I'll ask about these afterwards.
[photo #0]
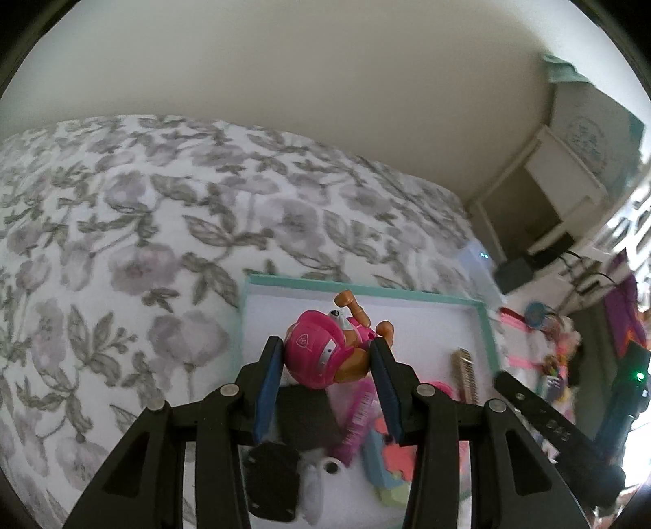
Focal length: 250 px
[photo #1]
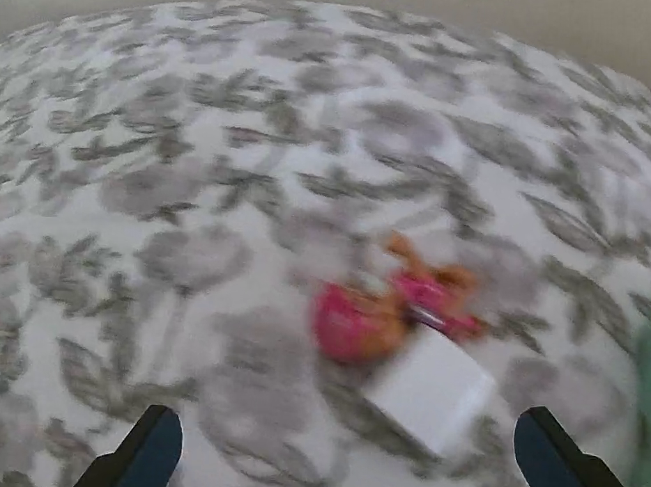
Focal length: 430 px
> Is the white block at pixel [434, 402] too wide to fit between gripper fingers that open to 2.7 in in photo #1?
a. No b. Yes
a. No
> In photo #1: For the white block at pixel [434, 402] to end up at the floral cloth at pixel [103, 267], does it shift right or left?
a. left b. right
a. left
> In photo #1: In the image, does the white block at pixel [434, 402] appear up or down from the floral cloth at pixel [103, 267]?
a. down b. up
a. down
